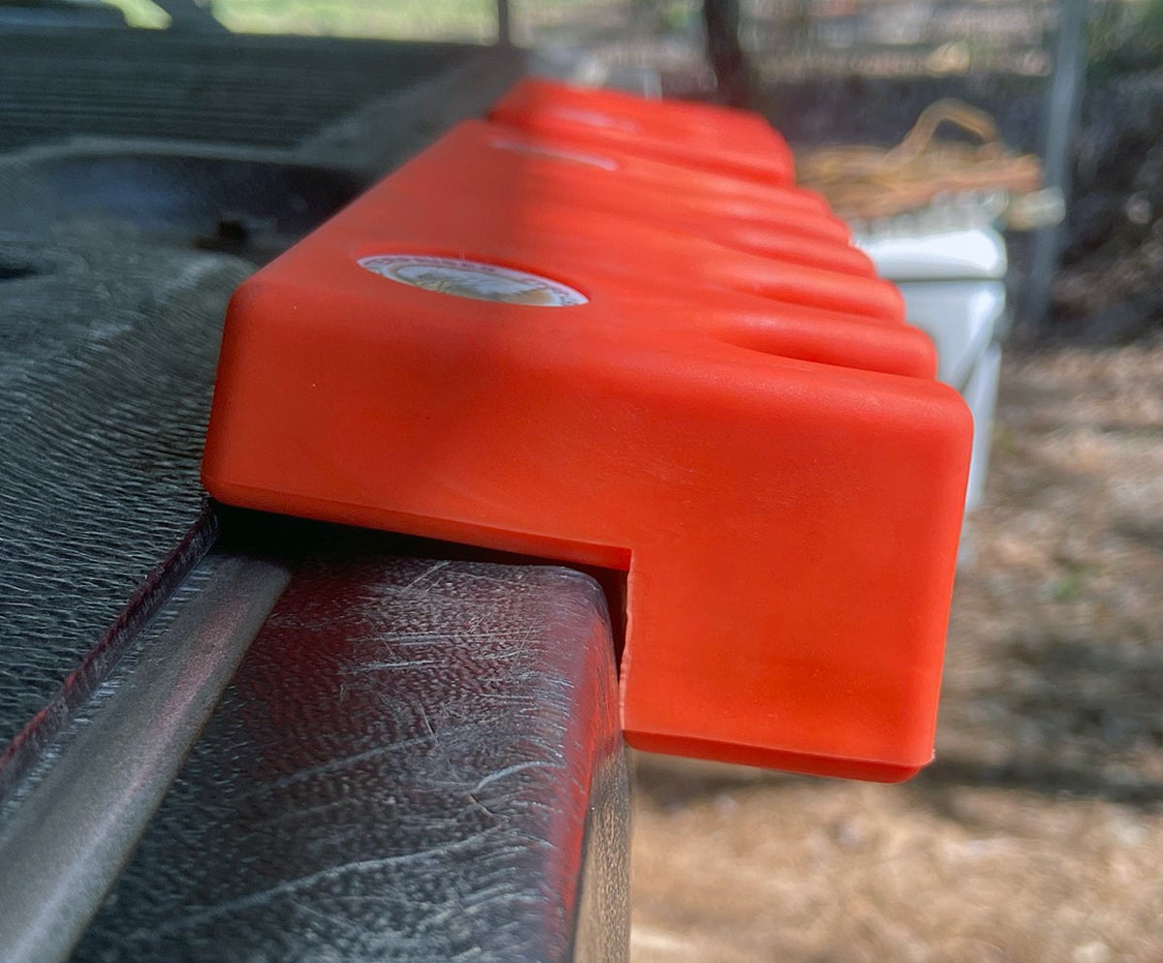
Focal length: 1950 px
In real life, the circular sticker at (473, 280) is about 40 mm long.
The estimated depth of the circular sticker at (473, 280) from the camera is 341 mm.
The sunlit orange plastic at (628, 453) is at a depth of 302 mm.
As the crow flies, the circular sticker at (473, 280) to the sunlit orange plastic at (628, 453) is 56 mm.
